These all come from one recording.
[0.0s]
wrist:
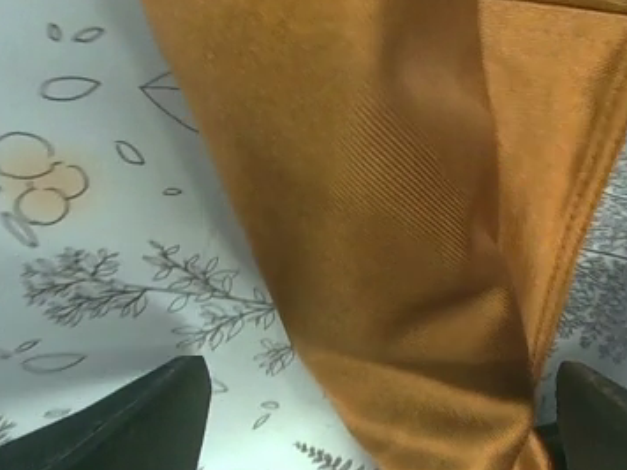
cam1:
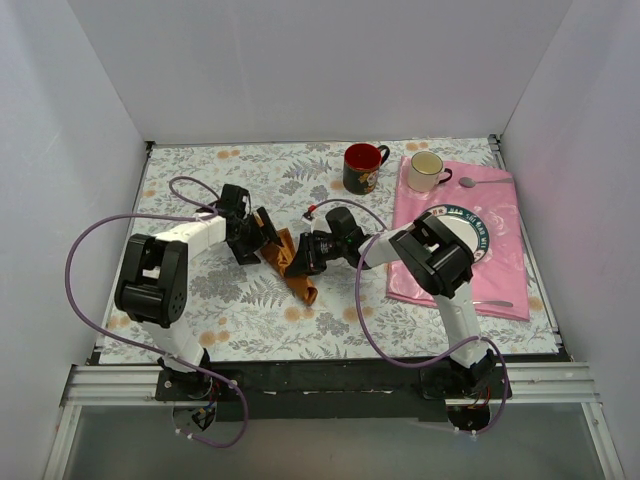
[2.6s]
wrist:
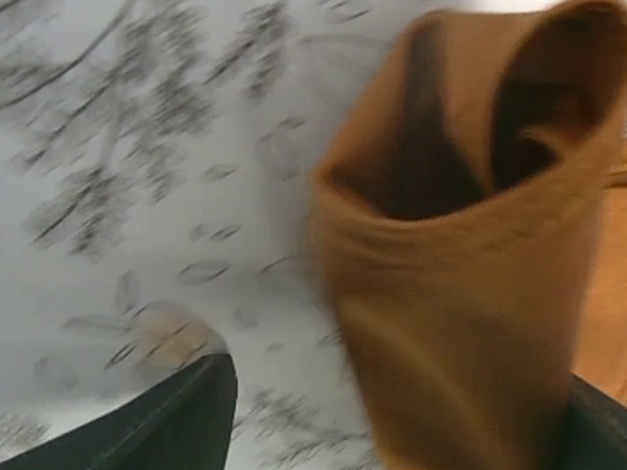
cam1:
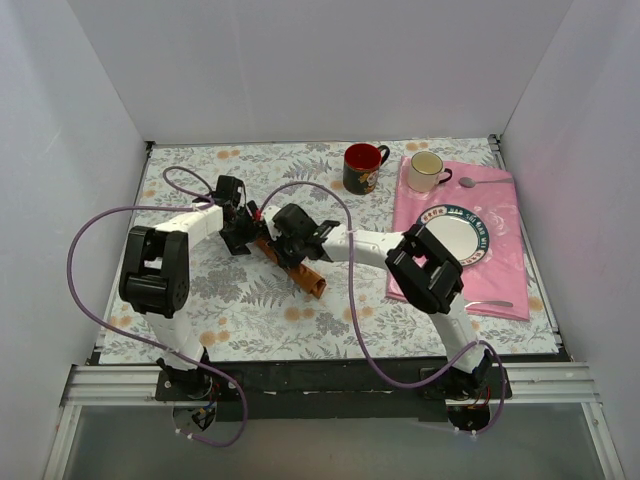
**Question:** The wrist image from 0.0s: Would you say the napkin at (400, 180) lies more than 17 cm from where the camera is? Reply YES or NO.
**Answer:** NO

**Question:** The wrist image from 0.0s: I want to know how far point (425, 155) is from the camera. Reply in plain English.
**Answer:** The photo places point (425, 155) at a depth of 11.4 cm.

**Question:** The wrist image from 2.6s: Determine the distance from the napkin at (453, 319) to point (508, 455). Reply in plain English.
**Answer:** In the real scene, the napkin at (453, 319) and point (508, 455) are separated by 3.5 cm, point to point.

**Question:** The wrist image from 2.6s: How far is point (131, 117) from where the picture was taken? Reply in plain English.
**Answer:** Point (131, 117) lies at roughly 12.1 cm from the camera.

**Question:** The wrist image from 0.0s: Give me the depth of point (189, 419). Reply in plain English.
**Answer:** The camera sees point (189, 419) at a depth of 13.9 cm.

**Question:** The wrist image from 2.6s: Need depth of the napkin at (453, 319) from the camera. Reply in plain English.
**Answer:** The z-distance from the camera to the napkin at (453, 319) is 11.2 cm.

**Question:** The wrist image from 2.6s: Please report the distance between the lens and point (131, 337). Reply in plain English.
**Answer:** The estimated depth of point (131, 337) from the camera is 14.2 cm.

